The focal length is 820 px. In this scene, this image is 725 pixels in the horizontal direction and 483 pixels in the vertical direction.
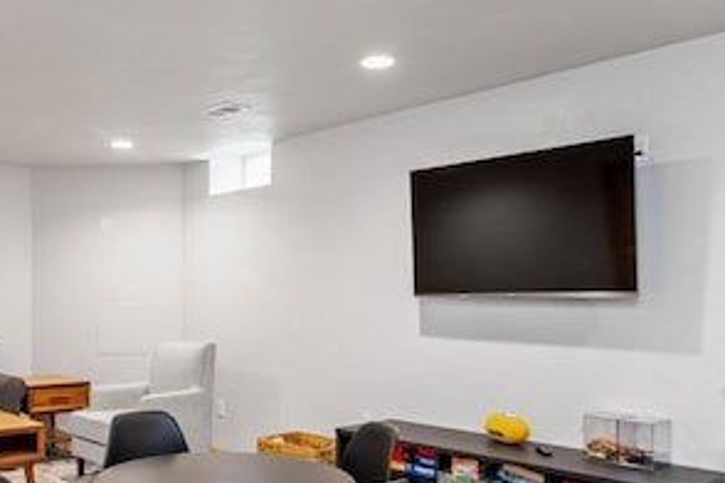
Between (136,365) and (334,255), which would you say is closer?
(334,255)

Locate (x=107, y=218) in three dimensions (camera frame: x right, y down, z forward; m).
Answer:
(-2.23, -0.21, 7.00)

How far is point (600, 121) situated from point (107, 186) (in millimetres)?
4218

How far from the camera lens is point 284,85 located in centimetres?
463

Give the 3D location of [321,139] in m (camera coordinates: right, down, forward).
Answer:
(-0.31, -0.70, 5.89)

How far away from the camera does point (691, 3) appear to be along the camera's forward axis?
370 cm

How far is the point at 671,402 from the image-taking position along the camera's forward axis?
415cm

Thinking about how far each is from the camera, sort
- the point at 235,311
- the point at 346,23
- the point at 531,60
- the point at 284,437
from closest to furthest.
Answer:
the point at 346,23 < the point at 531,60 < the point at 284,437 < the point at 235,311

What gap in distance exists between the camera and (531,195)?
4.50 meters

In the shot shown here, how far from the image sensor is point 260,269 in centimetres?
633

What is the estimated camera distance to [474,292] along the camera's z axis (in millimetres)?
4740

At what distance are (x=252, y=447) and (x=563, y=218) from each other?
3.15 m

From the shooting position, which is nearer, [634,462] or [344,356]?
[634,462]

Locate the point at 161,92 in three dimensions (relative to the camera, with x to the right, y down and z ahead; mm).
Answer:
(-1144, -841, 4636)

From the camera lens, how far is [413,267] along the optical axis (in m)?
5.18

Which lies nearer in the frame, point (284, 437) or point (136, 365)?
point (284, 437)

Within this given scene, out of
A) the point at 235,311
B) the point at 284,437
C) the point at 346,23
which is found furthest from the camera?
the point at 235,311

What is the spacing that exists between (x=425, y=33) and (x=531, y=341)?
5.86 ft

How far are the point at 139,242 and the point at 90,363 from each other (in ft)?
3.75

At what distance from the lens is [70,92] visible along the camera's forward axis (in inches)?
179

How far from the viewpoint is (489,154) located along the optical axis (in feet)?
16.2

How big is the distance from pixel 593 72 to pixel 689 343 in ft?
4.73

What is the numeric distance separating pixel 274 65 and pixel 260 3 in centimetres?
87
